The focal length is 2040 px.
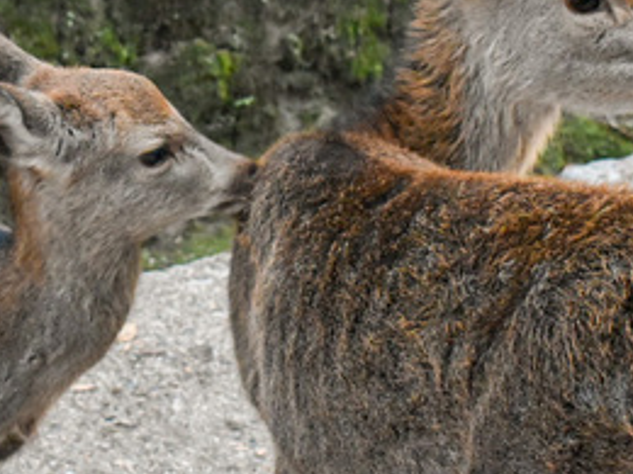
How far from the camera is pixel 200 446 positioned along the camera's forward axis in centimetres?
596

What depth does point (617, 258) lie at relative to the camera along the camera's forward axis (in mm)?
3507

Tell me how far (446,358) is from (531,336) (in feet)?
0.67

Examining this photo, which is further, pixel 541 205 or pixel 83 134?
pixel 83 134

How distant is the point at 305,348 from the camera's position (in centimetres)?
401

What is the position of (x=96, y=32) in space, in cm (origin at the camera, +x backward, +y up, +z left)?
(-708, 71, 77)

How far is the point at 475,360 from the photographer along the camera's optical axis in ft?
11.8

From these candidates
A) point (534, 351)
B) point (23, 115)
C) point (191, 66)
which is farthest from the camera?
point (191, 66)

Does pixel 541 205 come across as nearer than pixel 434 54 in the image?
Yes

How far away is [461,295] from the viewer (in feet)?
12.1

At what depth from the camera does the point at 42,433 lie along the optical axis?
599 cm

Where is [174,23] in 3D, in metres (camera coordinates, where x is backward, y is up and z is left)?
(-7.24, 0.76, 0.51)

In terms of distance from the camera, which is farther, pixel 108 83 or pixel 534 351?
pixel 108 83

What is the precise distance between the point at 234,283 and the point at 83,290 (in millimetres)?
372

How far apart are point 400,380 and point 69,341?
1246mm

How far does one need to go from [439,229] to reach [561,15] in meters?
1.54

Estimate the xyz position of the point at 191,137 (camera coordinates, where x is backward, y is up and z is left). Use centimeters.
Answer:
(-480, 24, 30)

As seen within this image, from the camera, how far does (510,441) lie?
11.3 feet

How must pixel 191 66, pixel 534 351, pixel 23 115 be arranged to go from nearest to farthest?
pixel 534 351 < pixel 23 115 < pixel 191 66

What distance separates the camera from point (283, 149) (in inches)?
181

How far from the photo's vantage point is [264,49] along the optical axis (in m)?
7.47

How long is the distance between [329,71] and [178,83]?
66cm

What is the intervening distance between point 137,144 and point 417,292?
3.90ft
